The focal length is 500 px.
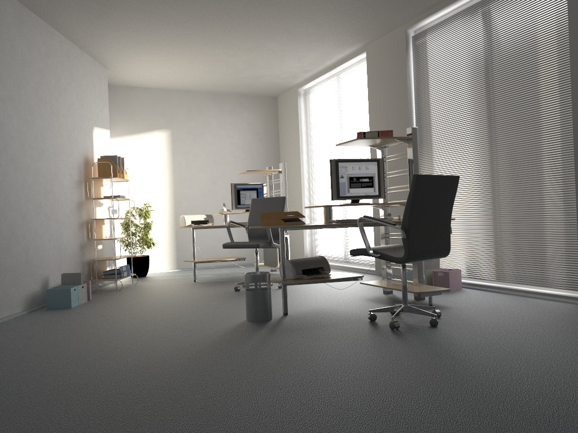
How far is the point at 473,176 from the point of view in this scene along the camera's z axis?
5.06 meters

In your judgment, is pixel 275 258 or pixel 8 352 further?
pixel 275 258

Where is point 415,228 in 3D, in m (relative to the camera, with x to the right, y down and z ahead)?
(0.85, 0.08, 3.36)

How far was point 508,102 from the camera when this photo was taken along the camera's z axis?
15.3 feet

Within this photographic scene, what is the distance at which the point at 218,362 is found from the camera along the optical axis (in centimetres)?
281

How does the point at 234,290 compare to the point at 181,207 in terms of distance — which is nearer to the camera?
the point at 234,290

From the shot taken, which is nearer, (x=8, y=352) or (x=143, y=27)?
(x=8, y=352)

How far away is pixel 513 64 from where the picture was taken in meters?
4.59

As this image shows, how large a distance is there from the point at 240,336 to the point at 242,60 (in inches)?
180

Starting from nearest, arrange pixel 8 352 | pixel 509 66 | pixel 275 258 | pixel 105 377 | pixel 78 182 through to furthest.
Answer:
pixel 105 377
pixel 8 352
pixel 509 66
pixel 78 182
pixel 275 258

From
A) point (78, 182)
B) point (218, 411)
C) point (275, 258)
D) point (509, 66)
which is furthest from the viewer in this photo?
point (275, 258)

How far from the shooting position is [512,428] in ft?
5.93

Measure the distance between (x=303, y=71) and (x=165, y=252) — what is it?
11.9 feet

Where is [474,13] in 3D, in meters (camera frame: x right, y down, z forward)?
(1.84, -2.02, 4.98)

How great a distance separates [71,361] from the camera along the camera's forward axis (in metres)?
2.97

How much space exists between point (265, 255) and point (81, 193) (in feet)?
8.30

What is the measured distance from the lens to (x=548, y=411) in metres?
1.94

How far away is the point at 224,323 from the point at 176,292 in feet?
6.50

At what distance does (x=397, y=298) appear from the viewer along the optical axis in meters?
4.65

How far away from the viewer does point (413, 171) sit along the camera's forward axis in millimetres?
4493

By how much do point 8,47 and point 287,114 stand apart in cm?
485

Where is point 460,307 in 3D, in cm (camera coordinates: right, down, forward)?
(140, 75, 409)

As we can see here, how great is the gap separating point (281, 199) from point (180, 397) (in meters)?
3.73
